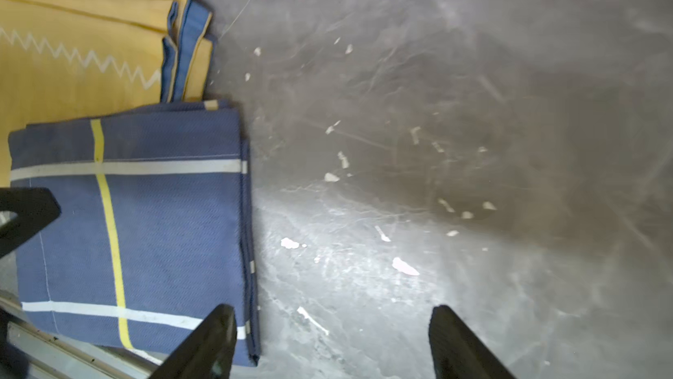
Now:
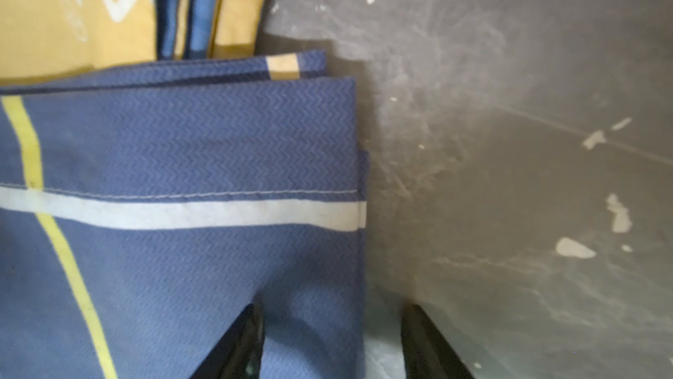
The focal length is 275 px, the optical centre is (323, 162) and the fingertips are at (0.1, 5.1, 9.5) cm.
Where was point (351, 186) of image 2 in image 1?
[236, 152]
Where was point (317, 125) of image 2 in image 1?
[223, 127]
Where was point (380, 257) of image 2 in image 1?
[258, 191]
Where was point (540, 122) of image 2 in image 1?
[310, 124]
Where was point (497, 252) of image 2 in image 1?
[304, 183]
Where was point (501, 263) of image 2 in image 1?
[306, 188]
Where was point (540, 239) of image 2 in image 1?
[318, 175]
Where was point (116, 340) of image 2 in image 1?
[125, 244]
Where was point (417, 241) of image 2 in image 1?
[272, 181]
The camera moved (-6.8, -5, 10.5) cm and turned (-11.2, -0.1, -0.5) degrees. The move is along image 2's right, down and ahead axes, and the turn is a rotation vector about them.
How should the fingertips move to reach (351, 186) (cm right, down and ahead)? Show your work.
In image 1: (236, 152)
Lens distortion: small
Corrected for the turn = (236, 152) rotated by (11.2, 0.1, 0.5) degrees = (235, 96)
Disparity in x = 235 - 351 = -116 px
Pixels from centre = 235 - 323 = -88 px
Depth = (focal length * move right - pixels from centre * move ahead) / disparity = (275 * (-6.8) - (-88) * 10.5) / (-116) = (-1870 - (-924)) / (-116) = -946 / (-116) = 8.2 cm
Right of the camera = (x - centre x) * depth / focal length = (351 - 323) * 8.2 / 275 = 0.8 cm
Down from the camera = (y - centre y) * depth / focal length = (186 - 162) * 8.2 / 275 = 0.7 cm
Offset = (right, down, depth) - fingertips = (0.8, 0.7, 8.2) - (0.1, 5.1, 9.5) = (0.7, -4.4, -1.3) cm
Between the fingers? no
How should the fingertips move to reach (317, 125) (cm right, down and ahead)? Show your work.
In image 1: (223, 127)
Lens distortion: small
Corrected for the turn = (223, 127) rotated by (11.2, 0.1, 0.5) degrees = (220, 69)
Disparity in x = 220 - 317 = -97 px
Pixels from centre = 220 - 323 = -103 px
Depth = (focal length * move right - pixels from centre * move ahead) / disparity = (275 * (-6.8) - (-103) * 10.5) / (-97) = (-1870 - (-1081.5)) / (-97) = -788.5 / (-97) = 8.1 cm
Right of the camera = (x - centre x) * depth / focal length = (317 - 323) * 8.1 / 275 = -0.2 cm
Down from the camera = (y - centre y) * depth / focal length = (125 - 162) * 8.1 / 275 = -1.1 cm
Offset = (right, down, depth) - fingertips = (-0.2, -1.1, 8.1) - (0.1, 5.1, 9.5) = (-0.3, -6.2, -1.4) cm
Between the fingers? no
